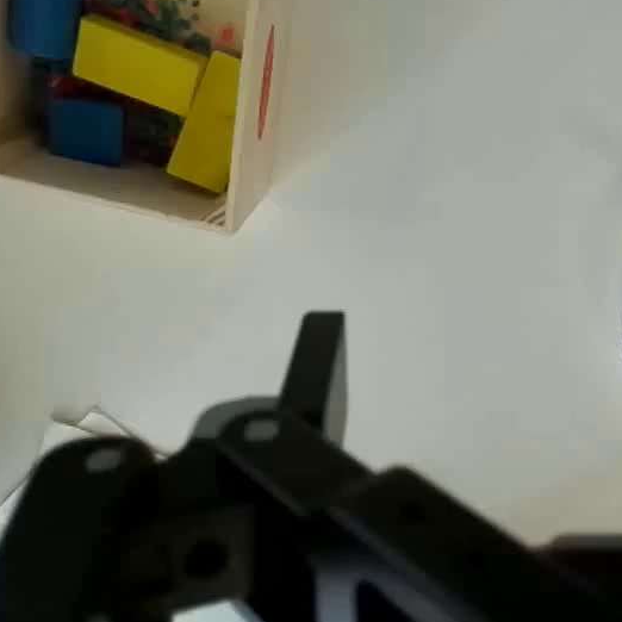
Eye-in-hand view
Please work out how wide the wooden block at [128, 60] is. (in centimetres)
Maybe 3.1 centimetres.
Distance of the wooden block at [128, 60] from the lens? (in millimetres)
I'd say 421 millimetres.
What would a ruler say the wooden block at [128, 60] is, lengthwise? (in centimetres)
I'd guess 6.0 centimetres.
